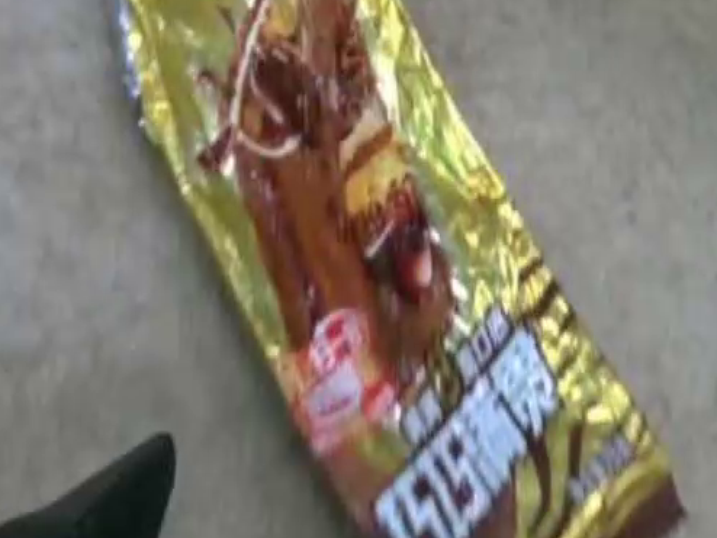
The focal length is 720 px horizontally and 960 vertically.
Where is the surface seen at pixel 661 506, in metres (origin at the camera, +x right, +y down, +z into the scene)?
(0.074, 0.043, 0.167)

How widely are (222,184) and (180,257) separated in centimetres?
1.6

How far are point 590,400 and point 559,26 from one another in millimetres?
108

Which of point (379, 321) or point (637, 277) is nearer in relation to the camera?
point (379, 321)

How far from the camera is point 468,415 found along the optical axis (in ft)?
0.53

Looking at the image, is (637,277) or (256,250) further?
(637,277)

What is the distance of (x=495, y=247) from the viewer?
17.5cm

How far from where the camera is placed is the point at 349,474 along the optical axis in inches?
6.11

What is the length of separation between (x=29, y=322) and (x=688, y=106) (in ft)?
0.67

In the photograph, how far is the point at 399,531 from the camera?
0.15 meters

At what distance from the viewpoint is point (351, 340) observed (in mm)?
166

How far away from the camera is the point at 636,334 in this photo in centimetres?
19.6

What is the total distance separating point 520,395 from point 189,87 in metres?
0.10

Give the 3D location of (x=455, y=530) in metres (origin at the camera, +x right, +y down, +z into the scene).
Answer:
(0.021, 0.043, 0.154)

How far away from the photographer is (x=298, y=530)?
15.2 centimetres

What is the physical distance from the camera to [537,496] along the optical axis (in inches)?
6.26

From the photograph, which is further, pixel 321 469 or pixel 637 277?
pixel 637 277

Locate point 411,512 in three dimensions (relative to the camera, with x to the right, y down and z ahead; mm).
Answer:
(12, 40, 154)

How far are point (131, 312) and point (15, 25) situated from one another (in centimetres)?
6.4

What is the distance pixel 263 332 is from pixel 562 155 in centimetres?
10.3

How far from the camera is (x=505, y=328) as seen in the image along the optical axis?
0.17 meters
